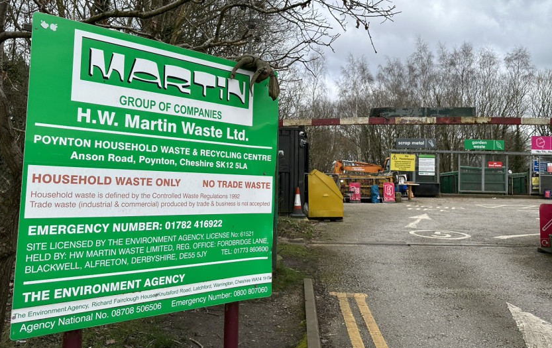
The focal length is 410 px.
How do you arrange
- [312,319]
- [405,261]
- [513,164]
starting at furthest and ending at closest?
[513,164], [405,261], [312,319]

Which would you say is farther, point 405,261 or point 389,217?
point 389,217

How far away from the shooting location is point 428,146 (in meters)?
33.9

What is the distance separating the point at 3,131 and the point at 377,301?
15.5ft

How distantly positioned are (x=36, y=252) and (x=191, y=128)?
91 cm

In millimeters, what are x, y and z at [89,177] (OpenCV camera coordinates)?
(-853, 18, 1901)

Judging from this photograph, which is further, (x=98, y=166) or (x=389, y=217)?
(x=389, y=217)

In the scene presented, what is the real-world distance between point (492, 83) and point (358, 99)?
1443cm

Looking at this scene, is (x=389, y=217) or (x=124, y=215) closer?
(x=124, y=215)

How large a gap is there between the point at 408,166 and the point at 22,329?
3173 centimetres

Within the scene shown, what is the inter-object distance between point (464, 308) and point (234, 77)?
452 cm

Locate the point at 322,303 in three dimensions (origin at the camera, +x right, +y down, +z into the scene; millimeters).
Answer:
(617, 1715, 5485)

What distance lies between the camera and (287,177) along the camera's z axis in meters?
13.4

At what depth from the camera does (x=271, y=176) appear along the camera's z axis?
2.54 m

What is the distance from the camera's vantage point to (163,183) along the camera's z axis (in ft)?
6.91

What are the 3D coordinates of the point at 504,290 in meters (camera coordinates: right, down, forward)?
(3.39, 1.72, 6.07)

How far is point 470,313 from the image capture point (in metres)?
5.07

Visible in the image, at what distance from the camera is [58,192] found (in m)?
1.82

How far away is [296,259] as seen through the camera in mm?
7785

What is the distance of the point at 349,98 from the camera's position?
47.2 meters

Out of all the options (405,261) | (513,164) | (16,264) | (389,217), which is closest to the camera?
(16,264)

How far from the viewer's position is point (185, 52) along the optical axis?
222cm

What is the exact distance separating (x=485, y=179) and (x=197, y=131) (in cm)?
3363
